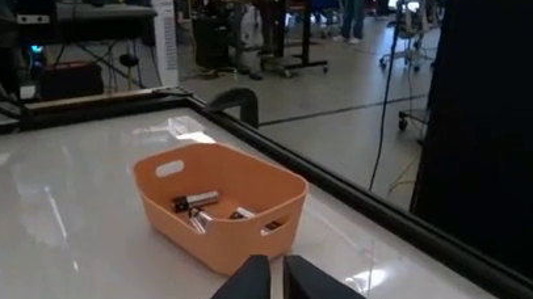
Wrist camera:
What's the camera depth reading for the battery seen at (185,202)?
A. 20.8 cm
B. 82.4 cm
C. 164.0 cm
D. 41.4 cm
D
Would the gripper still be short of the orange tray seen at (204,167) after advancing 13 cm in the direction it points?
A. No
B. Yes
B
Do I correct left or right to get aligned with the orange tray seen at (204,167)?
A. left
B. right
A
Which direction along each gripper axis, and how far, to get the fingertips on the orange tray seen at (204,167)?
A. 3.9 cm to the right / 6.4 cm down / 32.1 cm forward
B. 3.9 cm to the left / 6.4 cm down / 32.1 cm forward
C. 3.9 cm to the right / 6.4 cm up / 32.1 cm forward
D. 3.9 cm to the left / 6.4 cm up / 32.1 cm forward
B
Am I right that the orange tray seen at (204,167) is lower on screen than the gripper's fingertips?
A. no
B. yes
A
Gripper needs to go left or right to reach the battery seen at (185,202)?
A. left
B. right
A
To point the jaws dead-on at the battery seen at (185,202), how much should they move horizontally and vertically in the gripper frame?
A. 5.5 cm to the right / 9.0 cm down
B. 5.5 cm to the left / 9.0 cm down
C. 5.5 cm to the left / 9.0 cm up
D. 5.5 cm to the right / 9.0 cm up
B
